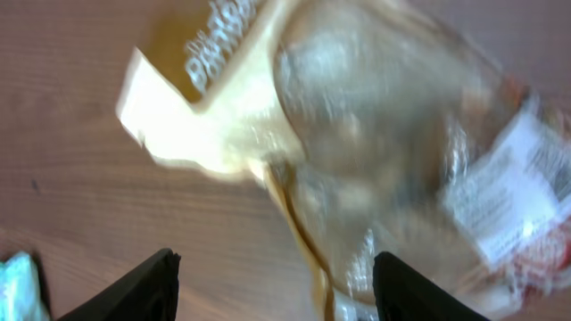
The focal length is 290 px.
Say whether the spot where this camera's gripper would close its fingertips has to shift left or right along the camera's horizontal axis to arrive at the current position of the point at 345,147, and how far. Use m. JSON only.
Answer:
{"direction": "right", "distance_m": 0.034}

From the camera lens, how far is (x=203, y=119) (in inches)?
7.14

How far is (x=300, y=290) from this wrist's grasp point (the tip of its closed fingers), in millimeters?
94

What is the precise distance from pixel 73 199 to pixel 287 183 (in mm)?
178

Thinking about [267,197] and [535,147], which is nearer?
[535,147]

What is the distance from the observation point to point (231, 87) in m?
0.17

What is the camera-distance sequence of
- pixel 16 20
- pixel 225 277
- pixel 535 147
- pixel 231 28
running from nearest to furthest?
pixel 535 147, pixel 231 28, pixel 225 277, pixel 16 20

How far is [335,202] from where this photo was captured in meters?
0.16

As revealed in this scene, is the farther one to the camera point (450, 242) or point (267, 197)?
point (267, 197)

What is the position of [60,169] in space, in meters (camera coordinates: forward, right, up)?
(0.226, -0.176, -0.008)

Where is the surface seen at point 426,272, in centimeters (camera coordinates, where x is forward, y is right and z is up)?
(15.3, 7.6, -6.0)

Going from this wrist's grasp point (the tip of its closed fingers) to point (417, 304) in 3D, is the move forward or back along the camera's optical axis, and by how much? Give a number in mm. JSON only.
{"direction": "back", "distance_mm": 29}

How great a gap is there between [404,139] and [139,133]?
0.17 meters

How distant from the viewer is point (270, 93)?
6.54 inches

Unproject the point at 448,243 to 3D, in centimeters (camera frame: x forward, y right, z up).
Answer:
(14.8, 8.5, -4.4)

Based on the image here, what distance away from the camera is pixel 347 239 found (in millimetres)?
164

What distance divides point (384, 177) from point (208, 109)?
11.2 centimetres

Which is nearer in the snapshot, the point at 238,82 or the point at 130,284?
the point at 130,284

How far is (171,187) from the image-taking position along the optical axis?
0.642 feet

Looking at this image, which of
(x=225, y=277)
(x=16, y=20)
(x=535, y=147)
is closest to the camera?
(x=535, y=147)

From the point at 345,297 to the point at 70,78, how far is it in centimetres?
24.2

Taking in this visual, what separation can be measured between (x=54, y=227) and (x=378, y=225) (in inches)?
10.00

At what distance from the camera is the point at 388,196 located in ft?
0.51

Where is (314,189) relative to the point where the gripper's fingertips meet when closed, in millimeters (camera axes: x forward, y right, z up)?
(71, 18, 18)

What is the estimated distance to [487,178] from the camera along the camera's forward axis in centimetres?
13.9

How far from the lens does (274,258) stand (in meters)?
0.18

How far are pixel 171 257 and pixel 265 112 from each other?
0.329 ft
